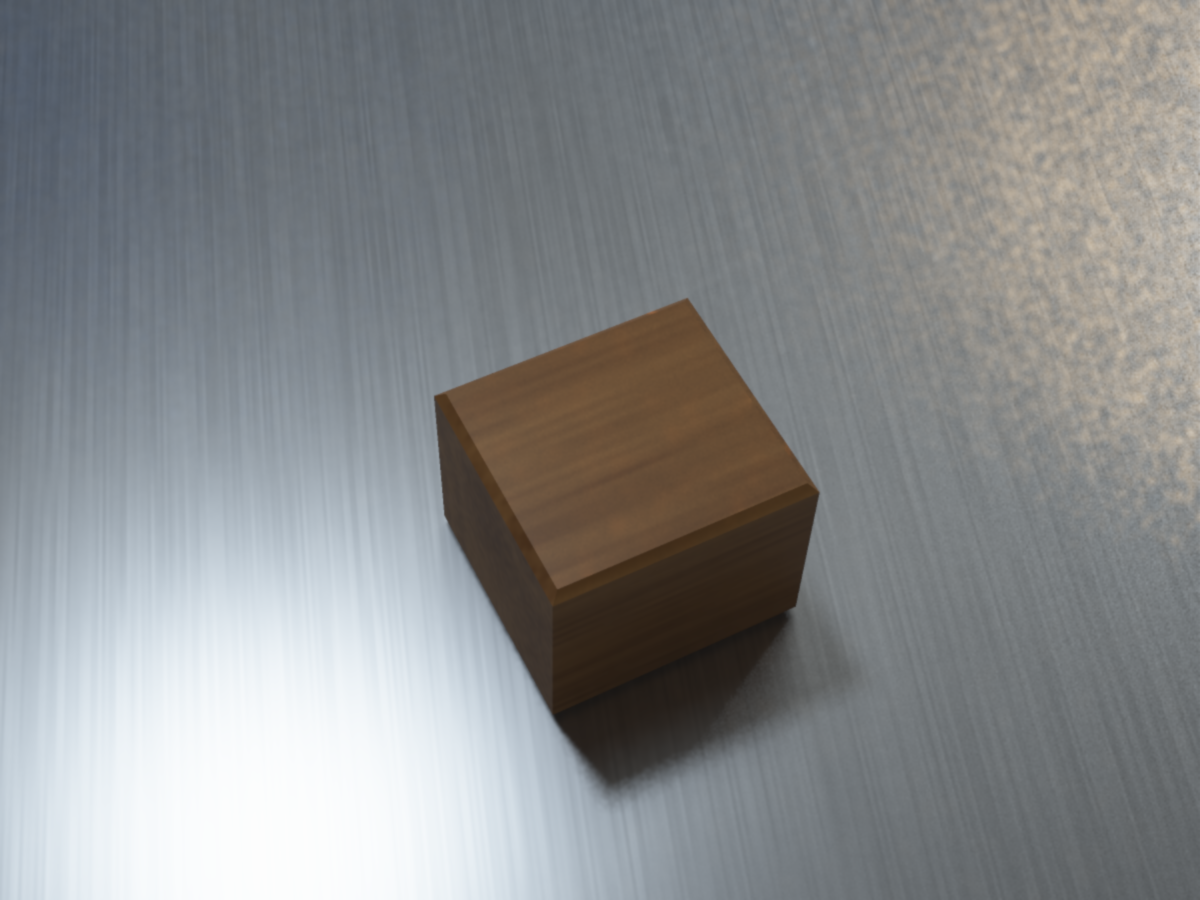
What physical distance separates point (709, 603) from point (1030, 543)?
57 millimetres

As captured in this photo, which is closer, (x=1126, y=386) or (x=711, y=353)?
(x=711, y=353)

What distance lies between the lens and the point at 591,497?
258 mm

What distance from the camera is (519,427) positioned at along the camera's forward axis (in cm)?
26.4

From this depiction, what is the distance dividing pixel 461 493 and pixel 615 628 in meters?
0.031

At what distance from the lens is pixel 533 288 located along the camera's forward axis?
1.055 feet

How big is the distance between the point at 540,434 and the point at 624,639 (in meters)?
0.031

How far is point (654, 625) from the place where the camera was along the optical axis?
268mm

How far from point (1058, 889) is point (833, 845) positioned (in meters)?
0.031

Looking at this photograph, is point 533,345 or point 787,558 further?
point 533,345

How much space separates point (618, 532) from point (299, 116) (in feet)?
0.416

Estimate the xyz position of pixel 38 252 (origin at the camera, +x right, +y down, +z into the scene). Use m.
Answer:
(-0.095, -0.033, 0.324)

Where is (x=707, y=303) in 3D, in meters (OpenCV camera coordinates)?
(0.018, -0.025, 0.320)

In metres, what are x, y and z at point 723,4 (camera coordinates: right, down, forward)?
(0.023, -0.084, 0.362)

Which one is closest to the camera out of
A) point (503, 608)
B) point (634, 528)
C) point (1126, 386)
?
point (634, 528)

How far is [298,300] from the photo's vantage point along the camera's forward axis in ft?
1.047

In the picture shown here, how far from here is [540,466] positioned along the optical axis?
260 millimetres

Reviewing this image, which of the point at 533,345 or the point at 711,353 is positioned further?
the point at 533,345

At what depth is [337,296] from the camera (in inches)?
12.59

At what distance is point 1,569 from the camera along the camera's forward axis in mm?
288

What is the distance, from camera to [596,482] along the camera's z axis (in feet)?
0.849

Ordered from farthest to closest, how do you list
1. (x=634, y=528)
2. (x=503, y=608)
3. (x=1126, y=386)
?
(x=1126, y=386) > (x=503, y=608) > (x=634, y=528)

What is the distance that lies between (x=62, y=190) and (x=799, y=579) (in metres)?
0.148
